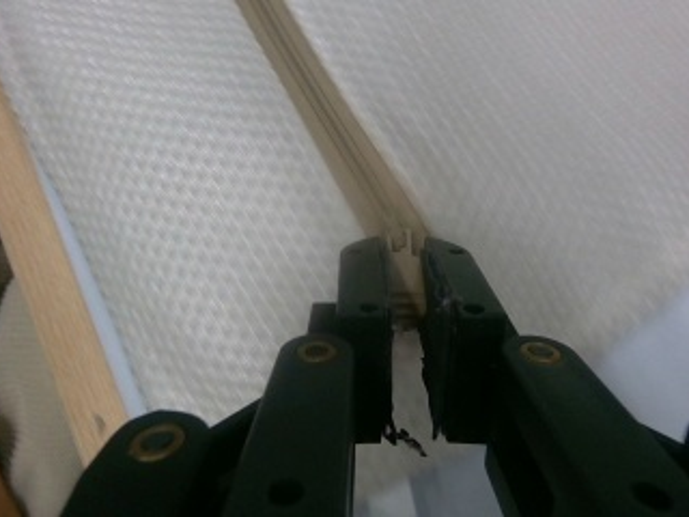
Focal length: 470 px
### Compute the norm of the vector from the surface at <610, 154> to the surface at <231, 257>. A rough figure will do. Reply in plain English.
About 12 centimeters.

### Compute the depth of the surface at <606, 231> in camera coordinates. A rough figure will do. Reply in plain English.
It's 14 centimeters away.

### Tell me the distance from the viewpoint to the surface at <231, 257>. A rough figure will do. Reply in plain English.
Looks like 12 centimeters.

### If you stretched a string from the surface at <603, 136> straight to the surface at <606, 231>, how long would it be? A rough figure will do. Reply in plain English.
Approximately 3 centimeters.

### Going by depth from the camera, is the surface at <677, 324> the nearer one relative to the surface at <222, 31>?
yes

